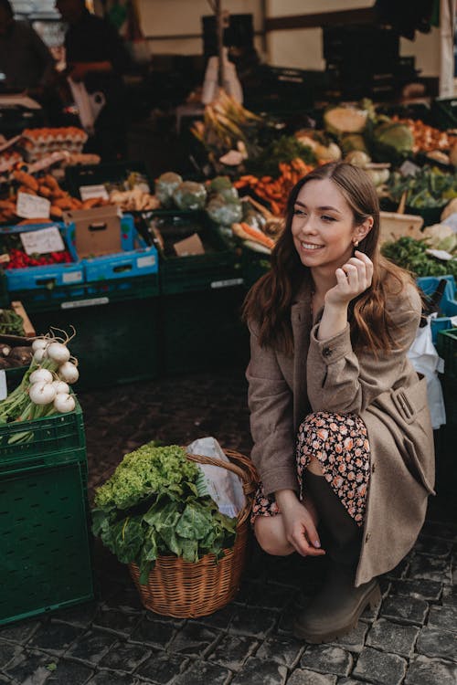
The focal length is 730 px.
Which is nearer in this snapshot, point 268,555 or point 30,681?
point 30,681

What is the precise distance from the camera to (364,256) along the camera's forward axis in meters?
2.49

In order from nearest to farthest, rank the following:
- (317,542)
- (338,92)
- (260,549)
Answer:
1. (317,542)
2. (260,549)
3. (338,92)

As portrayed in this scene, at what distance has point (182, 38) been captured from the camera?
12.7 meters

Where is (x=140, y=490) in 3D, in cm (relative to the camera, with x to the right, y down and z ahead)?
(-33, 55, 274)

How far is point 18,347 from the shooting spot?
3.37 metres

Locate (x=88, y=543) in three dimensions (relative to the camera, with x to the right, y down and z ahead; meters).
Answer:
(-0.54, 0.78, 2.84)

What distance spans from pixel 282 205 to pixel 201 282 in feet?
3.54

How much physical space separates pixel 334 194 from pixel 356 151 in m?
4.30

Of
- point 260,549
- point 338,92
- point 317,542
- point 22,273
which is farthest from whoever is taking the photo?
point 338,92

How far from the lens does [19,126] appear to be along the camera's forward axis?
721 centimetres

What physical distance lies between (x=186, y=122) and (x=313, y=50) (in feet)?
17.0

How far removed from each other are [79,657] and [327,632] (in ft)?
3.01

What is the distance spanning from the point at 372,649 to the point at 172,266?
2829mm

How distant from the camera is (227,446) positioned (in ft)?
13.8

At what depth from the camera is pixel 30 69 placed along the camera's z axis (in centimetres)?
836

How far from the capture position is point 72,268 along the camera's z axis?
4.55 metres

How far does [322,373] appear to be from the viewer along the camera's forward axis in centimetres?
255

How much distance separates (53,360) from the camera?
2869mm

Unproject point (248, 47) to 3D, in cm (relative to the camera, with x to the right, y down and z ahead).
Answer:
(29, -443, 1098)

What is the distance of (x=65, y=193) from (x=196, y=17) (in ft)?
26.8

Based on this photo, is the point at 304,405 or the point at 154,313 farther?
the point at 154,313

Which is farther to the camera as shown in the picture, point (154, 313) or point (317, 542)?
point (154, 313)
